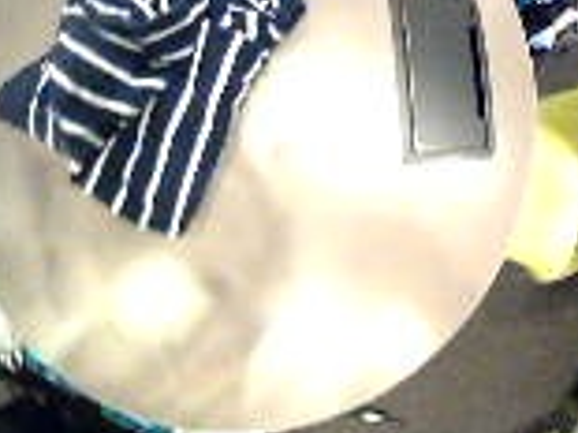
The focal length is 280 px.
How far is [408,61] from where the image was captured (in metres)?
0.262

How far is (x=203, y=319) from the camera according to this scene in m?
0.311

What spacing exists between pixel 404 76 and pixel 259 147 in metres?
0.179

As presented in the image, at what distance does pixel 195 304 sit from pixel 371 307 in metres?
0.199

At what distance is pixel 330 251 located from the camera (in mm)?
302

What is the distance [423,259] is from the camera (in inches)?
12.20

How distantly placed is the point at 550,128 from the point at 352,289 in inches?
32.23

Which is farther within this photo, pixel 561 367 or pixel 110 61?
pixel 561 367

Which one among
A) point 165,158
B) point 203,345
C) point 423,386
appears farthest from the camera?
point 423,386

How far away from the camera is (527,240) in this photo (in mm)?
633

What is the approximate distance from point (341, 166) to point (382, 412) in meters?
1.504

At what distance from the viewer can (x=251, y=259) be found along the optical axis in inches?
11.81

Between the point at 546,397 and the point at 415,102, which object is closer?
the point at 415,102

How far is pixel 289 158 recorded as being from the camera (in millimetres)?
281

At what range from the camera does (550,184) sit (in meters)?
0.603

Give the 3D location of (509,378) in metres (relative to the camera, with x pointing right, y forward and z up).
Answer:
(1.292, 1.280, -1.074)

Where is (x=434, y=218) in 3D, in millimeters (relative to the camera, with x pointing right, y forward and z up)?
(169, 301, -6)

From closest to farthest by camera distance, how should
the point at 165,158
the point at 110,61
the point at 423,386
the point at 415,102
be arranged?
the point at 110,61 → the point at 165,158 → the point at 415,102 → the point at 423,386

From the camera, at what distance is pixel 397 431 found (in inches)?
50.99

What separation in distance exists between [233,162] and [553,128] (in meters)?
0.905

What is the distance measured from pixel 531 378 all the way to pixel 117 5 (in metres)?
2.424

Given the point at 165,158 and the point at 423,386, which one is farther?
the point at 423,386

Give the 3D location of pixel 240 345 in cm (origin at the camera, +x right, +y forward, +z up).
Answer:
(-5.9, 31.9, -15.0)
